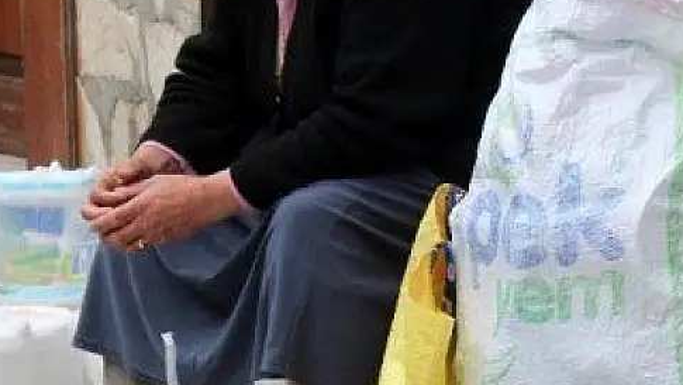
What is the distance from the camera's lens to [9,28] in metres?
7.62

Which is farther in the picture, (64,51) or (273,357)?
(64,51)

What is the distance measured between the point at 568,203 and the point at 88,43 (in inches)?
118

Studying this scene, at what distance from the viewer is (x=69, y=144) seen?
6784 millimetres

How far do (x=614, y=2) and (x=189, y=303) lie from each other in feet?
3.47

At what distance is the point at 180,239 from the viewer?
4554 mm

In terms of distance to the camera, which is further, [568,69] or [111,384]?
[111,384]

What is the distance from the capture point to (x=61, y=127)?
22.3 feet

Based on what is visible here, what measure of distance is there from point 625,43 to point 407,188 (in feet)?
1.85

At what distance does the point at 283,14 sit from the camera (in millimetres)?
4612

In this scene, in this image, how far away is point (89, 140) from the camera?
675cm

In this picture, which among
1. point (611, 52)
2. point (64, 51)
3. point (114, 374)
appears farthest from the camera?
point (64, 51)

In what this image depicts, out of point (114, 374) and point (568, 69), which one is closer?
point (568, 69)

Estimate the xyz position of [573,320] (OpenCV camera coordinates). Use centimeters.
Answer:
(34, 19, 386)

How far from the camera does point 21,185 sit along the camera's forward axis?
19.7ft

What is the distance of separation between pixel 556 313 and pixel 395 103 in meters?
0.58

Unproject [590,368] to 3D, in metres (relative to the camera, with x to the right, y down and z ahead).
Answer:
(0.36, 0.25, 3.85)

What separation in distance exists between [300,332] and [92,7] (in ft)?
8.51

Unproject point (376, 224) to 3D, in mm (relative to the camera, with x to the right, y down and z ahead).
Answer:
(57, 52, 4291)

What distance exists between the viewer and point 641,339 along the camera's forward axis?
152 inches

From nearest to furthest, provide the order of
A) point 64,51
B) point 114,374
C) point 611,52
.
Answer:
1. point 611,52
2. point 114,374
3. point 64,51

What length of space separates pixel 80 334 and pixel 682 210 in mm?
1316

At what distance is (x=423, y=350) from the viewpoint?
397 centimetres
